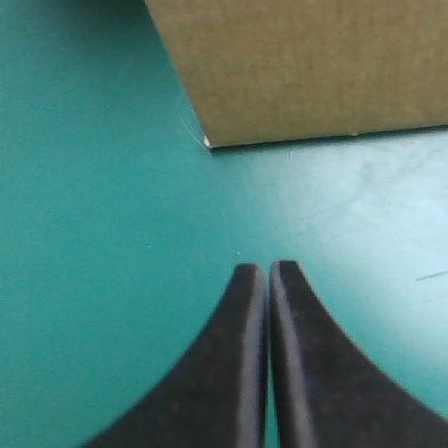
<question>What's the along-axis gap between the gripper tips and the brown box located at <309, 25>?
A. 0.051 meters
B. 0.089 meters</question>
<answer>A.</answer>
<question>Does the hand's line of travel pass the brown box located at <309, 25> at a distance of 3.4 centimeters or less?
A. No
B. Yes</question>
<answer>A.</answer>
